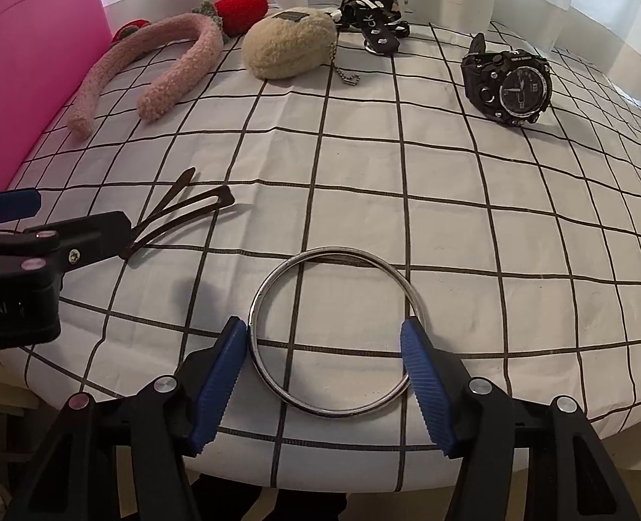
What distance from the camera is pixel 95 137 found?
0.626 feet

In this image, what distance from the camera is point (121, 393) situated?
4.27 inches

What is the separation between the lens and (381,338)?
0.12m

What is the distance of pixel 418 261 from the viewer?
13.8 cm

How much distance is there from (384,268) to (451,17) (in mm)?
286

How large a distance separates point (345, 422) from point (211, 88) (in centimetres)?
23.1

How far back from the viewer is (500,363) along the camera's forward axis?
0.12 m

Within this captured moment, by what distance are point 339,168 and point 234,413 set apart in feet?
0.42

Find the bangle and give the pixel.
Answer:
(267,363)

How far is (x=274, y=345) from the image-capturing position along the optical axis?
12.4 centimetres

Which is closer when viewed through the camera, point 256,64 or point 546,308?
point 546,308

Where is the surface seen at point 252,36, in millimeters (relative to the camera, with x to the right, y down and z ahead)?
(-48, -155, 173)

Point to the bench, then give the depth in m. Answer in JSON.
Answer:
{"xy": [551, 231], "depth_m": 0.142}

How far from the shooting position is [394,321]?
0.13 meters

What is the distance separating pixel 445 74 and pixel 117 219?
24.4 cm

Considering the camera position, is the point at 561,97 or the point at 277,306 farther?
the point at 561,97

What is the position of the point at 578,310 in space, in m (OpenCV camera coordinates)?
(0.137, 0.027, 0.122)

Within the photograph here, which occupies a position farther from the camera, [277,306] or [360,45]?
[360,45]

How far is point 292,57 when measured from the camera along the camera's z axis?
0.574 ft
